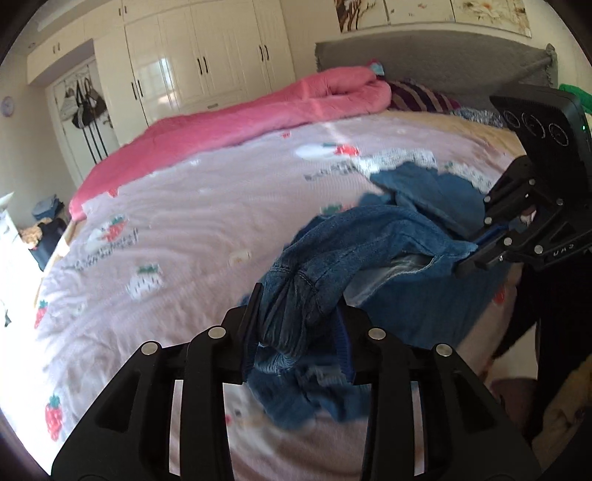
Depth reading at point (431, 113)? 0.922 meters
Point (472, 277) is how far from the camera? 0.198 meters
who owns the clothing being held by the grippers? there's no way to tell from the photo who owns it.
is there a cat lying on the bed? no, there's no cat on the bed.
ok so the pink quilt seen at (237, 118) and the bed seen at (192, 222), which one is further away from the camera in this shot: The pink quilt
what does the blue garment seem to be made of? denim, by the look of it
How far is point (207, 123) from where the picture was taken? 0.702 meters
